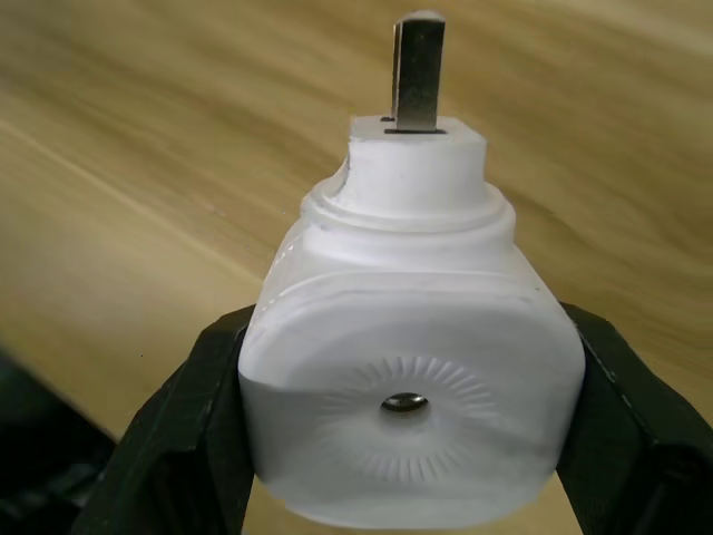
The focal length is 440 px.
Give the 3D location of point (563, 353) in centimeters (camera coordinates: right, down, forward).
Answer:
(3.2, 1.3, 6.7)

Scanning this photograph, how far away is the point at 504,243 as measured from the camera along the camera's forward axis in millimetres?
69

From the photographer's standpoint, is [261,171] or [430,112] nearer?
[430,112]

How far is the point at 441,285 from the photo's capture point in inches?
2.44

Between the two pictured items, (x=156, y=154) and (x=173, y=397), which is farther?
(x=156, y=154)

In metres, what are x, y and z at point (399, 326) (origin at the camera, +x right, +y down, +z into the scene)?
(0.006, 0.008, 0.062)

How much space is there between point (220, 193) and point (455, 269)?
0.175 meters

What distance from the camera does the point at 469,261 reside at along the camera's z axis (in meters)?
0.066

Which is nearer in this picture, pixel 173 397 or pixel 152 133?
pixel 173 397

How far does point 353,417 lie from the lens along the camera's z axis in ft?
0.236

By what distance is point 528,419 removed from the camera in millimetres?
70

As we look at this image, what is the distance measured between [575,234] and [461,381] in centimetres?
13.0

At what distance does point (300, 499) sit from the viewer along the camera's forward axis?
0.259 feet

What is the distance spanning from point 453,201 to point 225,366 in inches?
1.71

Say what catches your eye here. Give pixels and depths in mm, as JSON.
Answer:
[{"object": "mosquito repellent heater", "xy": [410, 368], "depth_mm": 66}, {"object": "metal prong", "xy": [417, 71], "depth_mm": 67}]

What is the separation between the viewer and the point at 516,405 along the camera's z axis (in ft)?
0.227

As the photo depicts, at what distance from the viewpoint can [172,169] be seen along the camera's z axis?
8.79 inches
